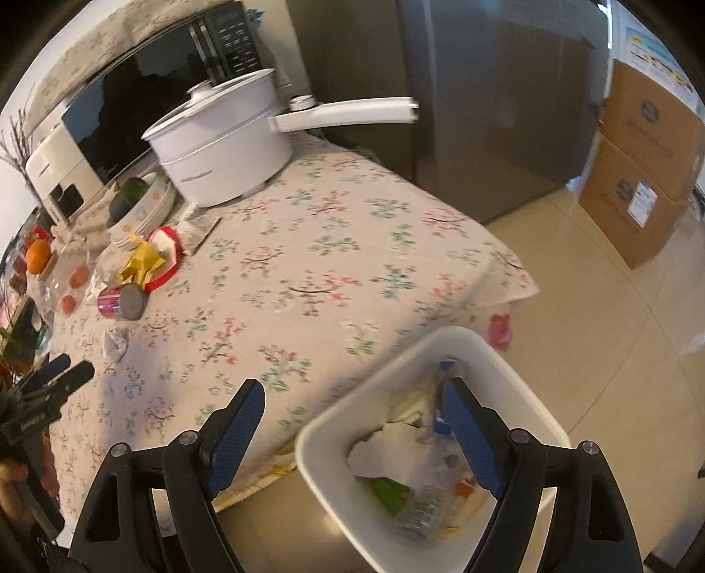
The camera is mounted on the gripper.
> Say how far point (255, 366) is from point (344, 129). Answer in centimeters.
distance from point (255, 366) to point (344, 129) is roughly 70.9 cm
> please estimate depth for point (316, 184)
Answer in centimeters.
Point (316, 184) has a depth from the camera of 36.2 cm.
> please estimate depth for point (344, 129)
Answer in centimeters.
Relative to the camera, point (344, 129) sits at a depth of 65.3 cm.
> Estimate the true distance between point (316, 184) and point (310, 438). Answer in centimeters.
The estimated distance from point (310, 438) to point (316, 184) is 32.9 cm.
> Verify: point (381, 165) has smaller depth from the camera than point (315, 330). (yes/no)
no
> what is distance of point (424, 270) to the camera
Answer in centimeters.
The distance from the camera to point (424, 270) is 25.0 cm.
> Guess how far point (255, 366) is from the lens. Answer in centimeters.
From where the picture was taken, point (255, 366) is about 22.9 cm away.
